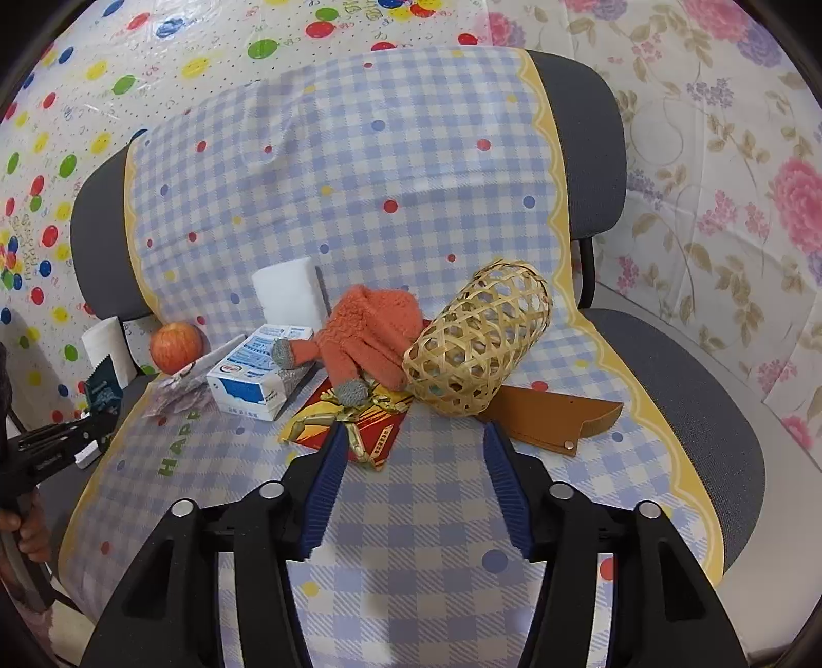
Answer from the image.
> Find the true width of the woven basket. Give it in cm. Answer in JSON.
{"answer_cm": 6.7}
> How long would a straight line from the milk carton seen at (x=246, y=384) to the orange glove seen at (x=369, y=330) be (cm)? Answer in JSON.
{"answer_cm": 12.0}
